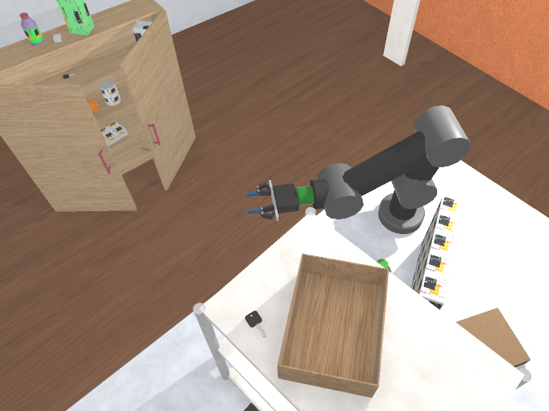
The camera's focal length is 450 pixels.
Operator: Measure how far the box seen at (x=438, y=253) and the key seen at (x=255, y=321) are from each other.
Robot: 48.9 cm.
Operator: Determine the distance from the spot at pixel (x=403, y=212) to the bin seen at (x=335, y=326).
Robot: 60.4 cm.
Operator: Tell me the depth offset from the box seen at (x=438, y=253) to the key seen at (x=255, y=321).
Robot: -27.1 cm.
